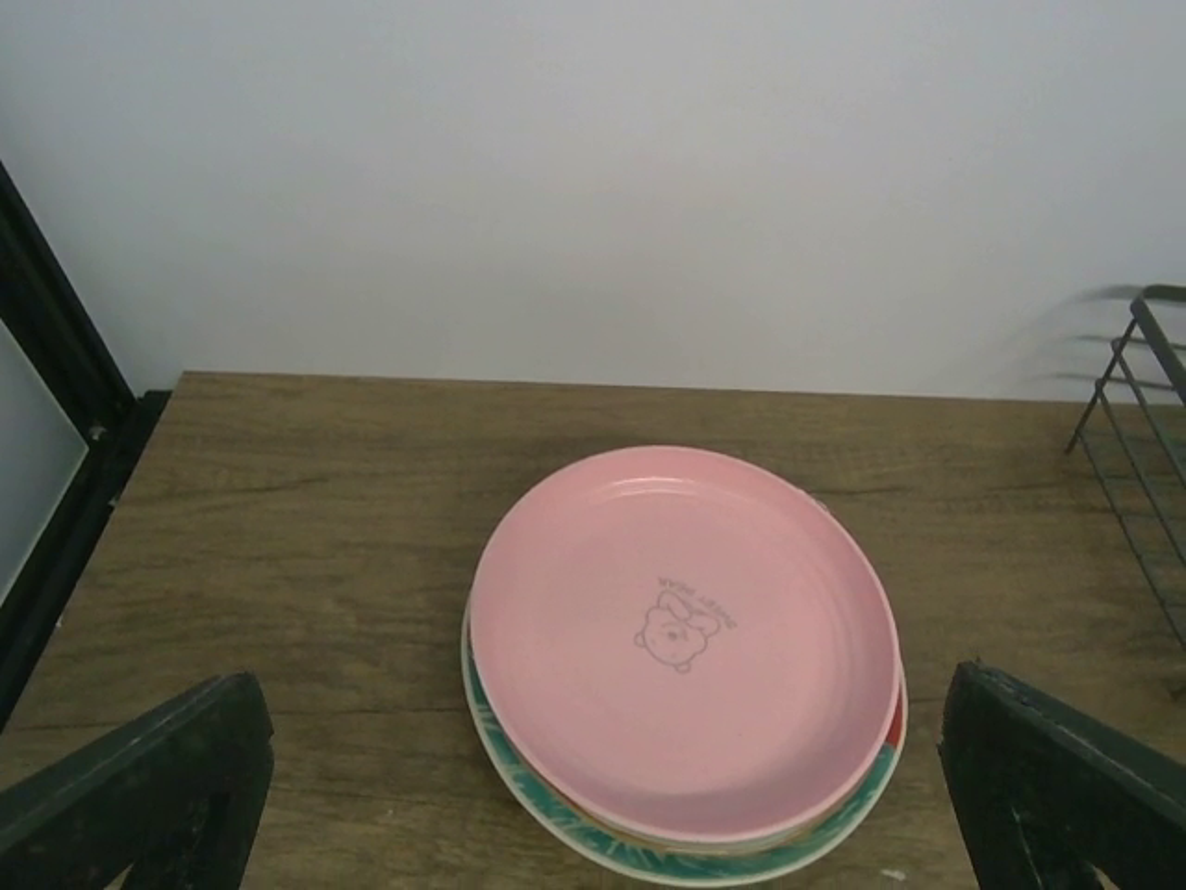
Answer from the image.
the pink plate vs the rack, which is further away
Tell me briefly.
The rack, I'd say.
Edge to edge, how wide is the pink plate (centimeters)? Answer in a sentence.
That'd be about 19 cm.
